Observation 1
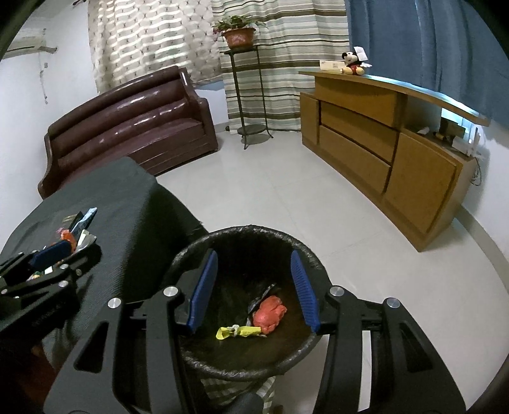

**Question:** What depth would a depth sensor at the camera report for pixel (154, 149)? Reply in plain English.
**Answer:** The depth is 148.3 centimeters.

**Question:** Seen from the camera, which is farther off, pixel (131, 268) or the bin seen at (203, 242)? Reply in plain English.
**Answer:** Probably the bin seen at (203, 242).

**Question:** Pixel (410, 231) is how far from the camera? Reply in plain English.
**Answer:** About 72.3 centimeters from the camera.

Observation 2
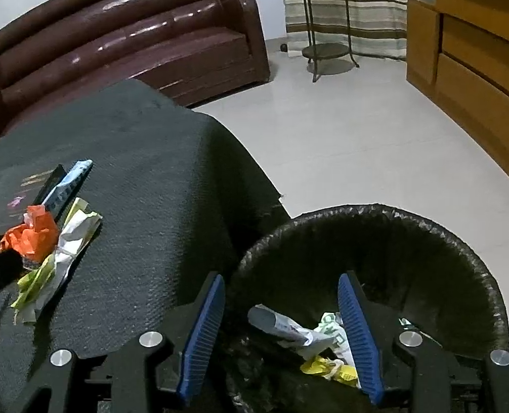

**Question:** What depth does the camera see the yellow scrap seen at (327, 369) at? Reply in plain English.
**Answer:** About 28.2 centimeters.

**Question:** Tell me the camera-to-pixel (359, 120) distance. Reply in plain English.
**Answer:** About 127.5 centimeters from the camera.

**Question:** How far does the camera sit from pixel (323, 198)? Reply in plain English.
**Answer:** I'd say 99.0 centimeters.

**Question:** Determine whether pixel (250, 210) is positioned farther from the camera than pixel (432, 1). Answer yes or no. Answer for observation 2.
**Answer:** No.

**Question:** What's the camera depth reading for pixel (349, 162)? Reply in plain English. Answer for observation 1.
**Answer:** 107.7 centimeters.

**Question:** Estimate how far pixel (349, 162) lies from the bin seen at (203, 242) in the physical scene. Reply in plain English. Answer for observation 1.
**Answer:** About 105.6 centimeters.

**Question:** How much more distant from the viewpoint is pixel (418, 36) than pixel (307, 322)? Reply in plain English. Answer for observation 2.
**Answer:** Something like 83.5 centimeters.

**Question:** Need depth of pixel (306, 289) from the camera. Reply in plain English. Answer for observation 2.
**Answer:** 30.8 centimeters, roughly.

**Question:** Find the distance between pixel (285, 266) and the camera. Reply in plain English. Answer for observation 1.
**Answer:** Looks like 31.8 centimeters.

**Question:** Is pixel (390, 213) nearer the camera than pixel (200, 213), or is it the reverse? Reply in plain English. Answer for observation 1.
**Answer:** Pixel (390, 213).

